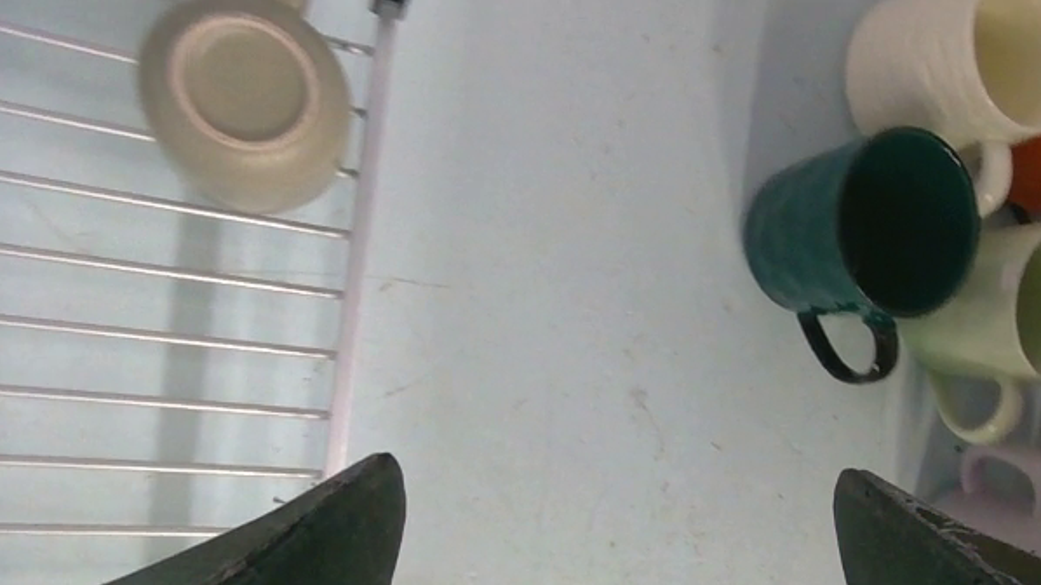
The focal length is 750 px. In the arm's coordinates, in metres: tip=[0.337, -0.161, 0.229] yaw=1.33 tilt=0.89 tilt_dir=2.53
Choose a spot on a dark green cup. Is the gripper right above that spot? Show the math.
Dark green cup: pixel (862, 218)
Where the gripper would land: (427, 410)
Error right in the picture ~ 0.234 m
Error up in the picture ~ 0.099 m
Picture right, in the arm's axes = (cos(yaw), sin(yaw)) = (cos(1.33), sin(1.33)) = (0.238, 0.971)
Picture up, in the arm's axes = (-sin(yaw), cos(yaw)) = (-0.971, 0.238)
Move = error right * picture right + error up * picture up = 0.234 * (0.238, 0.971) + 0.099 * (-0.971, 0.238) = (-0.040, 0.251) m
Target = tip + move = (0.337, -0.161) + (-0.040, 0.251) = (0.297, 0.090) m
Length of the move = sqrt((-0.040)**2 + 0.251**2) = 0.254 m
Lined up (within 0.02 m)? 0.254 >= 0.02, so no
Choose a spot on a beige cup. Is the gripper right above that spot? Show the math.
Beige cup: pixel (242, 84)
Where the gripper would land: (427, 410)
Error right in the picture ~ -0.069 m
Error up in the picture ~ 0.109 m
Picture right, in the arm's axes = (cos(yaw), sin(yaw)) = (cos(1.33), sin(1.33)) = (0.238, 0.971)
Picture up, in the arm's axes = (-sin(yaw), cos(yaw)) = (-0.971, 0.238)
Move = error right * picture right + error up * picture up = -0.069 * (0.238, 0.971) + 0.109 * (-0.971, 0.238) = (-0.122, -0.041) m
Target = tip + move = (0.337, -0.161) + (-0.122, -0.041) = (0.215, -0.202) m
Length of the move = sqrt((-0.122)**2 + (-0.041)**2) = 0.129 m
Lined up (within 0.02 m)? 0.129 >= 0.02, so no
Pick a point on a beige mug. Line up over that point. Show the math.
Beige mug: pixel (980, 328)
Where the gripper would land: (427, 410)
Error right in the picture ~ 0.278 m
Error up in the picture ~ 0.037 m
Picture right, in the arm's axes = (cos(yaw), sin(yaw)) = (cos(1.33), sin(1.33)) = (0.238, 0.971)
Picture up, in the arm's axes = (-sin(yaw), cos(yaw)) = (-0.971, 0.238)
Move = error right * picture right + error up * picture up = 0.278 * (0.238, 0.971) + 0.037 * (-0.971, 0.238) = (0.030, 0.279) m
Target = tip + move = (0.337, -0.161) + (0.030, 0.279) = (0.367, 0.118) m
Length of the move = sqrt(0.030**2 + 0.279**2) = 0.281 m
Lined up before the move (within 0.02 m)? 0.281 >= 0.02, so no
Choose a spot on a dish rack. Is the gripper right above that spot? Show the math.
Dish rack: pixel (119, 322)
Where the gripper would land: (427, 410)
Error right in the picture ~ -0.121 m
Error up in the picture ~ 0.040 m
Picture right, in the arm's axes = (cos(yaw), sin(yaw)) = (cos(1.33), sin(1.33)) = (0.238, 0.971)
Picture up, in the arm's axes = (-sin(yaw), cos(yaw)) = (-0.971, 0.238)
Move = error right * picture right + error up * picture up = -0.121 * (0.238, 0.971) + 0.040 * (-0.971, 0.238) = (-0.068, -0.108) m
Target = tip + move = (0.337, -0.161) + (-0.068, -0.108) = (0.269, -0.269) m
Length of the move = sqrt((-0.068)**2 + (-0.108)**2) = 0.128 m
Lined up (within 0.02 m)? 0.128 >= 0.02, so no
